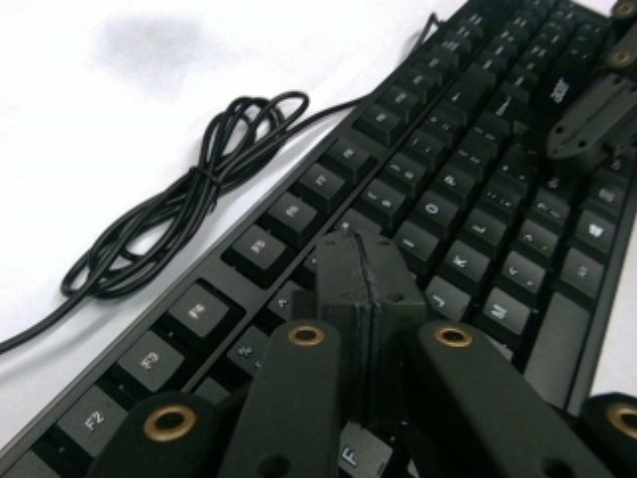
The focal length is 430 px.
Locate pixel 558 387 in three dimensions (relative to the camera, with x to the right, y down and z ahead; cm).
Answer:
(7.6, 4.7, 13.6)

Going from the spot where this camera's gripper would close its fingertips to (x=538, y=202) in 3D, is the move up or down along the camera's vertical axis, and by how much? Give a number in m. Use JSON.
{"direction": "up", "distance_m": 0.023}

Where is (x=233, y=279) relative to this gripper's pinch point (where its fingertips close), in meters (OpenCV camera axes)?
(-0.036, 0.006, 0.026)

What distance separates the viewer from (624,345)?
6.60 inches

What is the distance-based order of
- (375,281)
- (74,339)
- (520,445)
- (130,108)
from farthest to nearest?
(130,108)
(74,339)
(375,281)
(520,445)

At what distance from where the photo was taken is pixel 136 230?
15.4cm

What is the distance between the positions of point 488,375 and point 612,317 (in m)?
0.15

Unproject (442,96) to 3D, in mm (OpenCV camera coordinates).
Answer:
(61, -70, 211)

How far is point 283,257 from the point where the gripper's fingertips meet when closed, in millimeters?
37

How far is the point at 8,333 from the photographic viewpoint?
5.47 inches

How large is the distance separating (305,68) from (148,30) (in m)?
0.09

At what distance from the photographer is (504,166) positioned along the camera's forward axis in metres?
0.19

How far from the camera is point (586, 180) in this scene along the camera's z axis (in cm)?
19.7

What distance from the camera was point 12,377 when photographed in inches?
5.17

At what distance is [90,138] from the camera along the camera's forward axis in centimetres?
19.0

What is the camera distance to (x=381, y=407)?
8.2cm

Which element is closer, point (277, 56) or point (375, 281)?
point (375, 281)

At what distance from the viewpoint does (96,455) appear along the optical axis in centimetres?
10.5

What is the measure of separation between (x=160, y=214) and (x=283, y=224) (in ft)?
0.17

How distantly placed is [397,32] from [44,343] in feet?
0.83

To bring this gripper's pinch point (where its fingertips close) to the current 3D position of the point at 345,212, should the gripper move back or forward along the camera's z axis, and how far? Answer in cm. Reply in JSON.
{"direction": "forward", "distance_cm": 4.4}

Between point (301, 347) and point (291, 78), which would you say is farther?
point (291, 78)

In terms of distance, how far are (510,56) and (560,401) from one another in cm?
18.5

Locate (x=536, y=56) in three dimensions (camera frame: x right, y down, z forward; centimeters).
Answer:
(12.2, -10.2, 24.2)

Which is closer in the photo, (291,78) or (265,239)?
(265,239)

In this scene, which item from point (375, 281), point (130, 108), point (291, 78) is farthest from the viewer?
point (291, 78)
